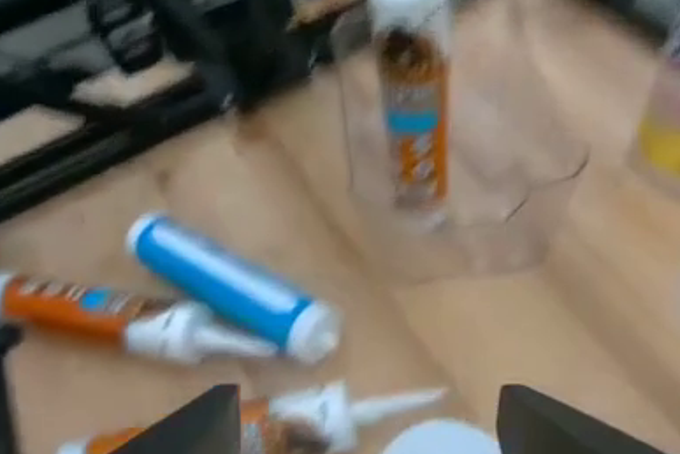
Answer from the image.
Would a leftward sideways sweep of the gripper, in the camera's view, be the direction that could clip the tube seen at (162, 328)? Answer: yes
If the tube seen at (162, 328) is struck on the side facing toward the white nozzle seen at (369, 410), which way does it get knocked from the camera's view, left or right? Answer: left
